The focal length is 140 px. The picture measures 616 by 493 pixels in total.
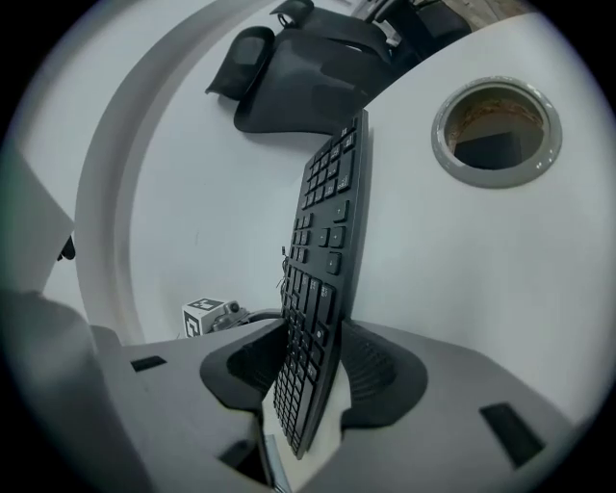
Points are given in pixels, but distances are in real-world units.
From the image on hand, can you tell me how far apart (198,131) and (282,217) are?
47.6 cm

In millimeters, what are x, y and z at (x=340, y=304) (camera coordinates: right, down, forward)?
(22, 43, 103)

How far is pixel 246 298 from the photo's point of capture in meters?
0.534

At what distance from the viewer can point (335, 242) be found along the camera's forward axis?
0.110 m

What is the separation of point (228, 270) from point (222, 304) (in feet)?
1.022

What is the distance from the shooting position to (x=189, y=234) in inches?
17.11

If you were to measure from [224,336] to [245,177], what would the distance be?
0.535 m

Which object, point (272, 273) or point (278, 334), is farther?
point (272, 273)

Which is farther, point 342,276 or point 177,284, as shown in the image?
point 177,284

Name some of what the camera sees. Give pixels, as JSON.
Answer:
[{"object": "keyboard", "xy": [331, 222]}]

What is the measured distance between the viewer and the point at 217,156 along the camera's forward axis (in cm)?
42.4

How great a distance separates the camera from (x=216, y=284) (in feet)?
1.606

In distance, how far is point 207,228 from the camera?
45.5cm

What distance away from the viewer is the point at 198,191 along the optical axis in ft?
1.393

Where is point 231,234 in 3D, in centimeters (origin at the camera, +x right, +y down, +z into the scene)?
(-28.4, -4.4, 48.6)

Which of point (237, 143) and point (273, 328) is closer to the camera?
point (273, 328)

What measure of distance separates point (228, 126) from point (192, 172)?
220mm

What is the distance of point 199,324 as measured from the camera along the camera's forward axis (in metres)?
0.170
